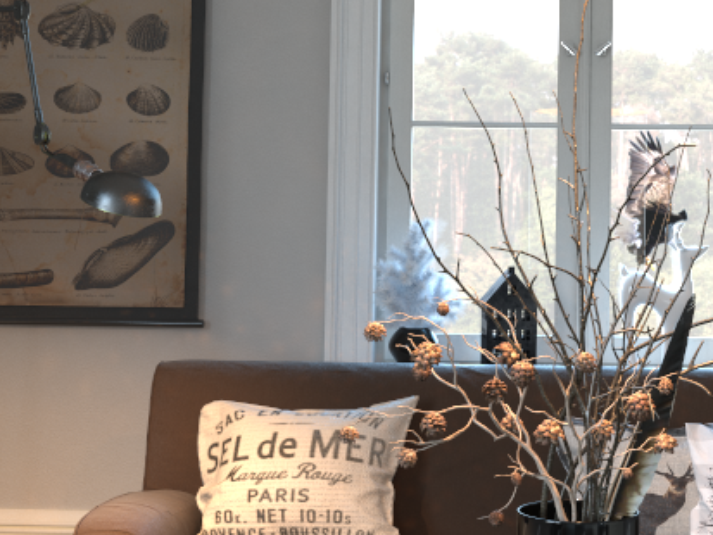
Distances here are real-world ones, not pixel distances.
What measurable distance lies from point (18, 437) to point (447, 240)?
4.37 feet

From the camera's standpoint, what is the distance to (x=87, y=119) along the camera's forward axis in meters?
4.42

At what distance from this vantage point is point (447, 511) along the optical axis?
3666 mm

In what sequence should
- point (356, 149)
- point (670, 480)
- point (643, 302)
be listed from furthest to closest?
1. point (356, 149)
2. point (643, 302)
3. point (670, 480)

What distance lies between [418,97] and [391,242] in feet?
1.38

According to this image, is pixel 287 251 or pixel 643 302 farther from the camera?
pixel 287 251

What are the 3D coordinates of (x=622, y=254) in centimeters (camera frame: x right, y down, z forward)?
(75, -3, 429)

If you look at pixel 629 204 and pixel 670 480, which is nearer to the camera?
pixel 670 480

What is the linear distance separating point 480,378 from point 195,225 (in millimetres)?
1070

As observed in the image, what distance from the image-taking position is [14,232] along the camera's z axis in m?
4.46

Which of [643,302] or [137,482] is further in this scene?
[137,482]

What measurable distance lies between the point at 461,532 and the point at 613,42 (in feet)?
4.88

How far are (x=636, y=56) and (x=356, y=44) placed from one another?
79 centimetres

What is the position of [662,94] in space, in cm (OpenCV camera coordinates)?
(86, -49, 426)

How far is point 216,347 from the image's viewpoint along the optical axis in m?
4.42

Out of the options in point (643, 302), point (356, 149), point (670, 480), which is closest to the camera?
point (670, 480)

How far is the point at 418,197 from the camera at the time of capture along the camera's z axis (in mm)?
4371

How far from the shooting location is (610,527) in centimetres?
213

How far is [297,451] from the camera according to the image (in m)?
3.56

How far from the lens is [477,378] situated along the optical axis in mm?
3729

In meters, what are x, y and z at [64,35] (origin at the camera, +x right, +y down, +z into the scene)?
(-0.82, -0.66, 4.42)

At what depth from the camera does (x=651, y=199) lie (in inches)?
168

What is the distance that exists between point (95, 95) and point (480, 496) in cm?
164
